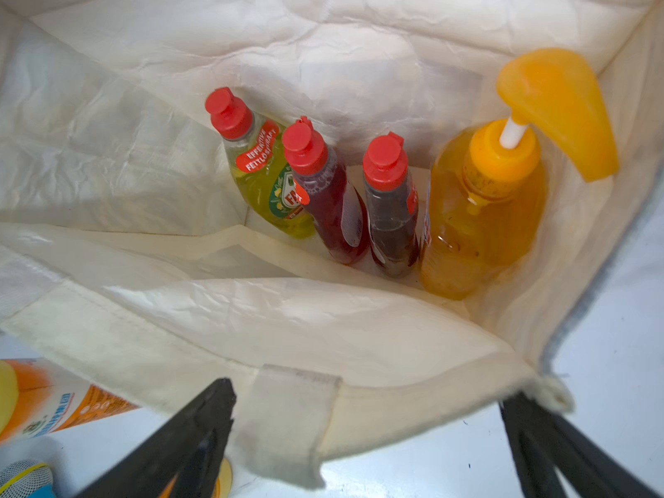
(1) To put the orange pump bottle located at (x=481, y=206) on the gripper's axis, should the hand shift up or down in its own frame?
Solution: up
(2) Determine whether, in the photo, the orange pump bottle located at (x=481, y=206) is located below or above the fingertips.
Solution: above
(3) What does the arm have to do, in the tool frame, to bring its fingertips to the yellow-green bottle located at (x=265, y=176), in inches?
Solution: left: 3.7 in / up: 0.8 in / forward: 7.5 in
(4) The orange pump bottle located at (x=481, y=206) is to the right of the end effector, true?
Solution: yes
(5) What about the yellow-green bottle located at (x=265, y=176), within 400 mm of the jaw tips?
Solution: yes
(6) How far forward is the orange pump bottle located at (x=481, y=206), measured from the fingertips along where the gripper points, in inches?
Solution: about 3.8 in
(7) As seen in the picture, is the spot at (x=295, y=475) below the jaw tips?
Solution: yes
